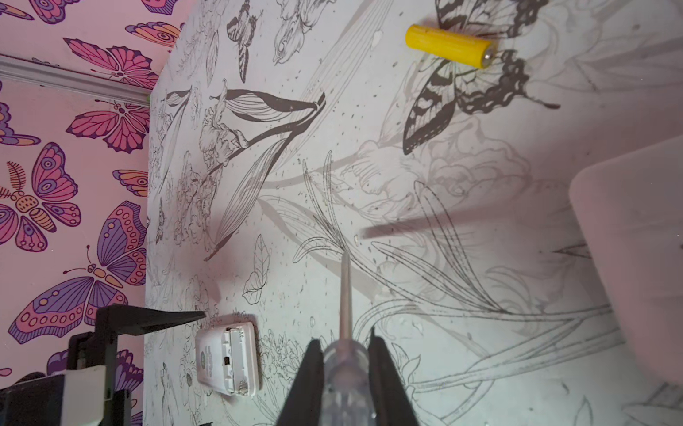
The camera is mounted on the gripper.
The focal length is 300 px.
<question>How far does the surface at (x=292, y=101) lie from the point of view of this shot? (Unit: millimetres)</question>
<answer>232mm</answer>
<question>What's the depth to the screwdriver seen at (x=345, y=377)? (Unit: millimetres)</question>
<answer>79mm</answer>
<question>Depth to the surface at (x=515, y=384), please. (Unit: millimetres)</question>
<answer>116mm</answer>
